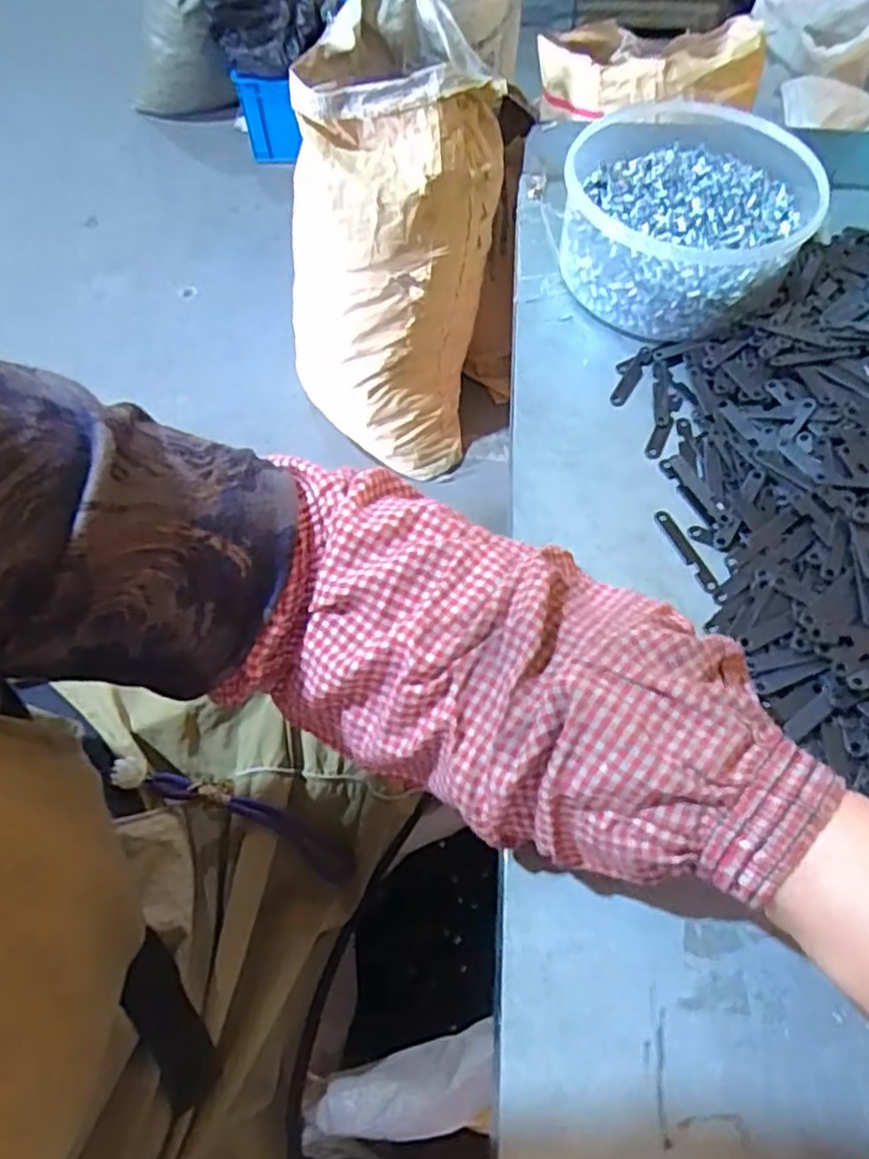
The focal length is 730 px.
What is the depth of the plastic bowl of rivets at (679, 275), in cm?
47.1
